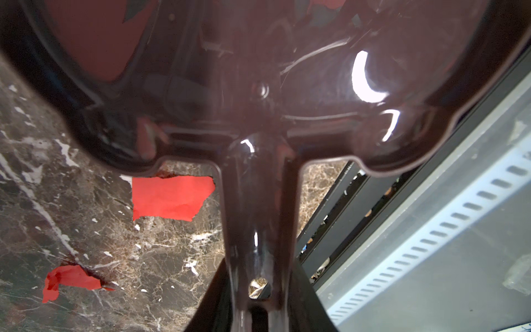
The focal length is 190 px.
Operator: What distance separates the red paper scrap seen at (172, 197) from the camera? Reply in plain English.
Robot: Seen from the camera, the red paper scrap seen at (172, 197) lies at a depth of 14 cm.
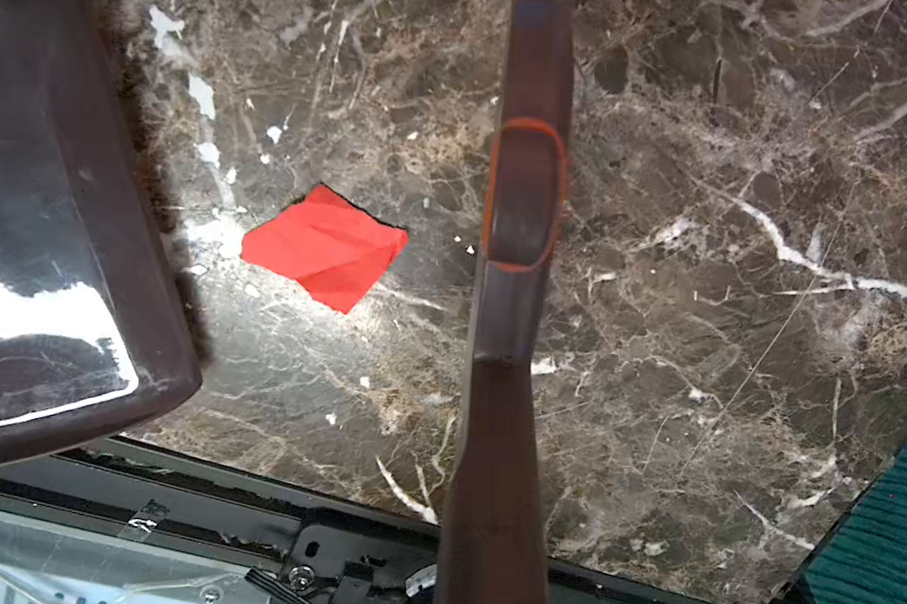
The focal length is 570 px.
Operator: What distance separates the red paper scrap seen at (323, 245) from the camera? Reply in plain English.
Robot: Seen from the camera, the red paper scrap seen at (323, 245) lies at a depth of 26 cm.
